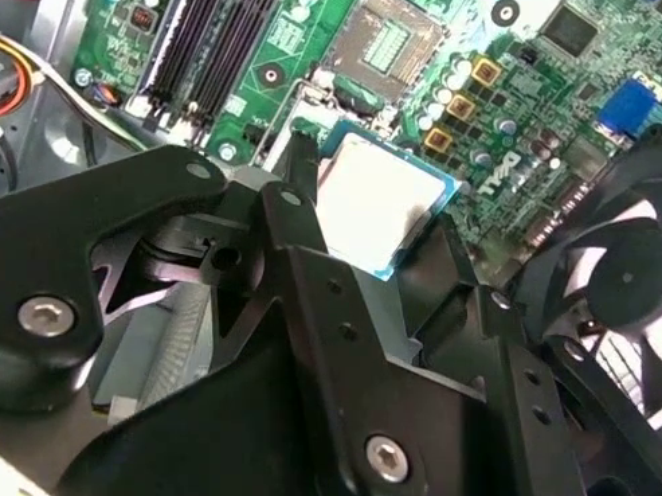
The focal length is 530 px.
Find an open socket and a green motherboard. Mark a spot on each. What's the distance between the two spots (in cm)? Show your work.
Open socket: at (388, 39), depth ≈ 23.1 cm
Green motherboard: at (543, 104), depth ≈ 24.9 cm
Difference in the image plane ≈ 7.8 cm
Depth difference = 24.9 − 23.1 = 1.8 cm
Total distance = √(difference in the image plane² + depth difference²) = √(7.8² + 1.8²) = 8.0 cm
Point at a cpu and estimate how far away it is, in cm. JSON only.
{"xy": [384, 200], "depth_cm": 14.8}
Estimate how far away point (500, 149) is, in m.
0.26
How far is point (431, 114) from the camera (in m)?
0.24
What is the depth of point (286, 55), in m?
0.24
